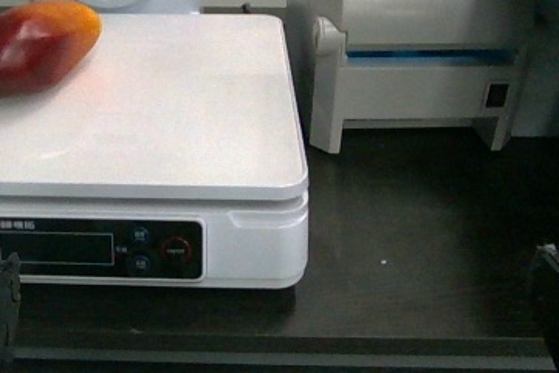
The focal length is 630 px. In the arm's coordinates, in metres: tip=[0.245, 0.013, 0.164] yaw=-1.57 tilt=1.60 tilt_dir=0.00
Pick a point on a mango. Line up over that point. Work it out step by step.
Mango: pixel (30, 48)
Going straight down, the gripper lands: below the image
Gap right in the image ≈ -0.131 m
Gap up in the image ≈ 0.315 m
Image right, in the arm's axes = (cos(yaw), sin(yaw)) = (cos(-1.57), sin(-1.57)) = (0.001, -1.000)
Image up, in the arm's axes = (-sin(yaw), cos(yaw)) = (1.000, 0.001)
Move = gap right × image right + gap up × image up = -0.131 × (0.001, -1.000) + 0.315 × (1.000, 0.001) = (0.315, 0.131) m
New position = tip + move = (0.245, 0.013) + (0.315, 0.131) = (0.560, 0.144) m
Distance to move = √(0.315² + 0.131²) = 0.341 m
Lined up before the move (within 0.02 m)? 0.341 ≥ 0.02, so no
